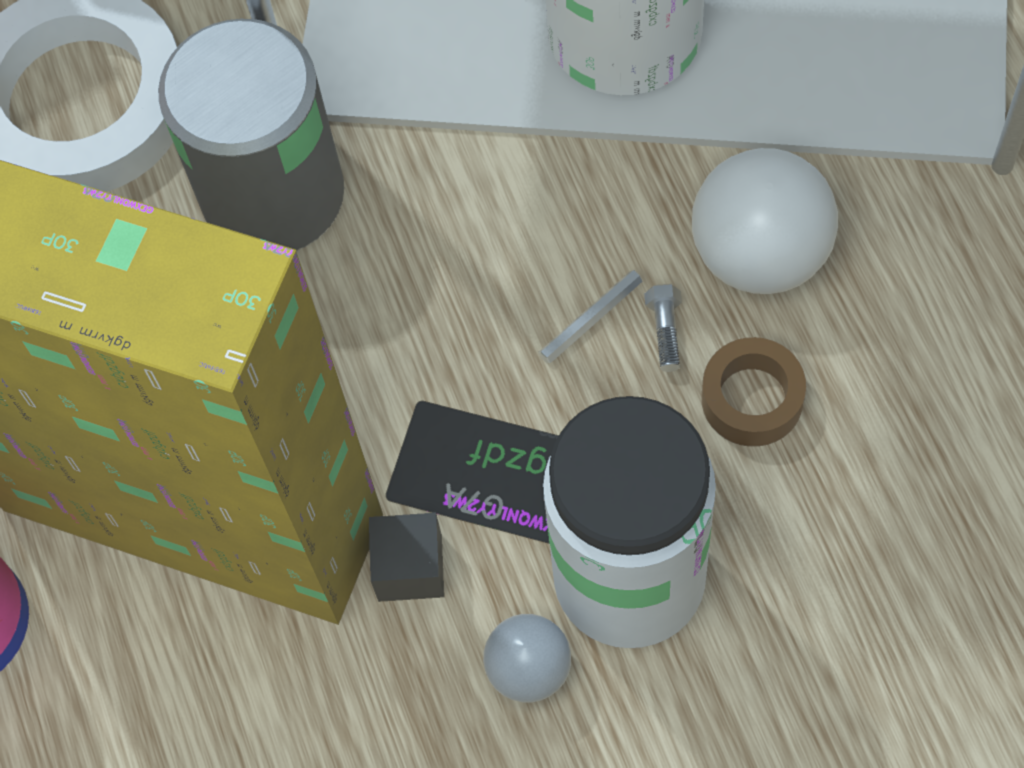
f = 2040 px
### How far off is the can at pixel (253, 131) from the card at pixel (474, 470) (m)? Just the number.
0.192

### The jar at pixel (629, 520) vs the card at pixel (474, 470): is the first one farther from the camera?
no

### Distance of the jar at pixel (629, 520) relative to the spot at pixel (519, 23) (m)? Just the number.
0.357

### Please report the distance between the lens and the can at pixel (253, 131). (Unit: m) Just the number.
0.933

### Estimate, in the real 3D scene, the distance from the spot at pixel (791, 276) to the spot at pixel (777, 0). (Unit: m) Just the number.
0.181

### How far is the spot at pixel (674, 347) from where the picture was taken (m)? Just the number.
0.988

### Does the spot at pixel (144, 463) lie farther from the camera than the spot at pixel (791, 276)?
no

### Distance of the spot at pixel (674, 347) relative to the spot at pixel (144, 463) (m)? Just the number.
0.287

